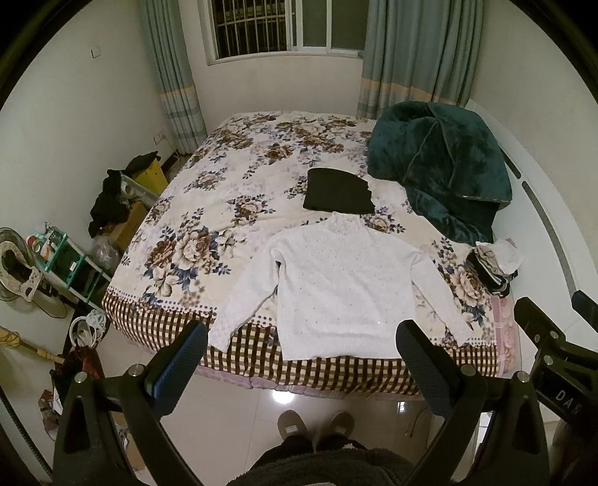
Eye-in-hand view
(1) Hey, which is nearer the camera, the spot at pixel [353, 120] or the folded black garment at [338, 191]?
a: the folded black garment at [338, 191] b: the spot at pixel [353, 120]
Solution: a: the folded black garment at [338, 191]
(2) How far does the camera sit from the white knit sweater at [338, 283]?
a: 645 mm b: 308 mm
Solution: a: 645 mm
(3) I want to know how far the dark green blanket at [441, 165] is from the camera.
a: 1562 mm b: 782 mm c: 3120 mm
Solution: b: 782 mm
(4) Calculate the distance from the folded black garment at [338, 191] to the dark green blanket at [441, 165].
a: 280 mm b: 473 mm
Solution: b: 473 mm
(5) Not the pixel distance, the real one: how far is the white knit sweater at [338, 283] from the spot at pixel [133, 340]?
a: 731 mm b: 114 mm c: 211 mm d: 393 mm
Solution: a: 731 mm
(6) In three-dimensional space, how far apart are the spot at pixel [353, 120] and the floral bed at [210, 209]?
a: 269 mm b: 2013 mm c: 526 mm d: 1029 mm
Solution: d: 1029 mm
